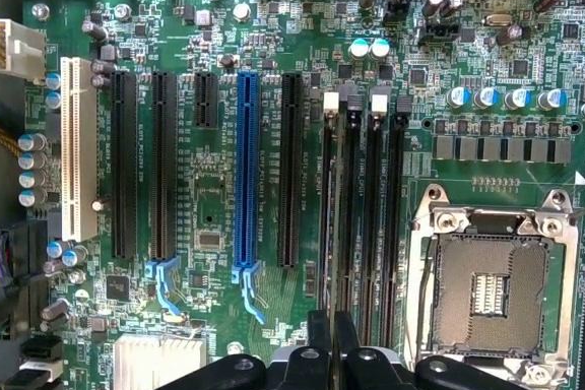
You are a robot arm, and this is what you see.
(1) To grasp the empty processor socket, what opening width is needed in m?
Solution: ~0.049 metres
(2) From the camera, how far is the empty processor socket in m?
Solution: ~0.188 metres
(3) What's the length of the vector from the ram near (330, 228) to the green motherboard near (216, 157) in m?
Solution: ~0.065 metres
